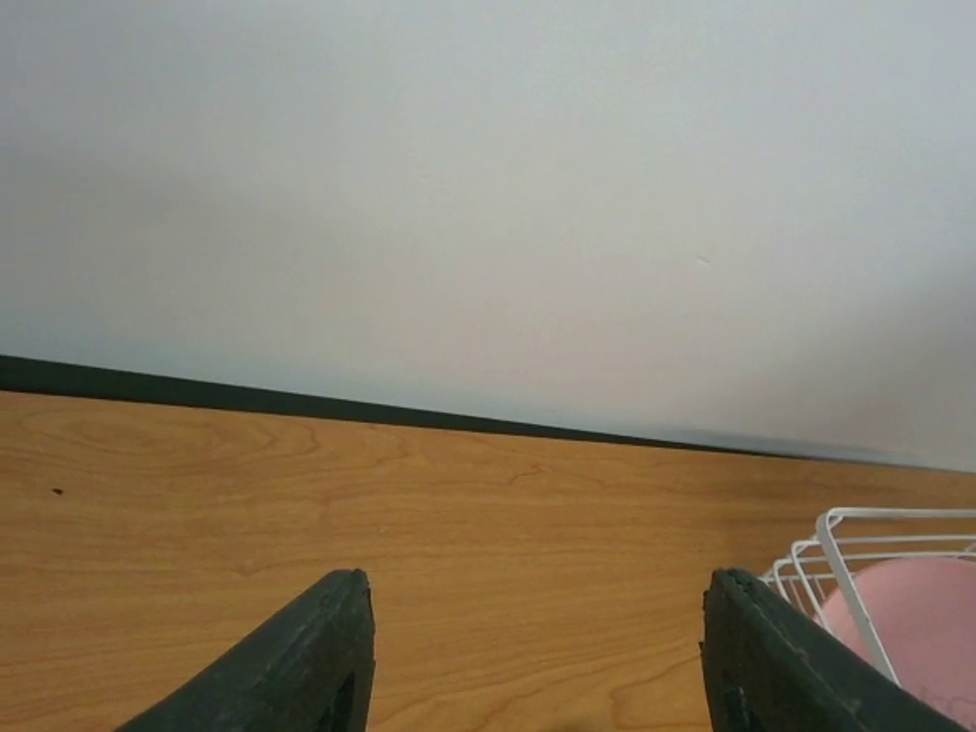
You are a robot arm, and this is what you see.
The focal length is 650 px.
Is the pink plate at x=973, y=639 at a distance of less than 100 cm from the tips of the gripper fingers? (Y/N) Answer: Y
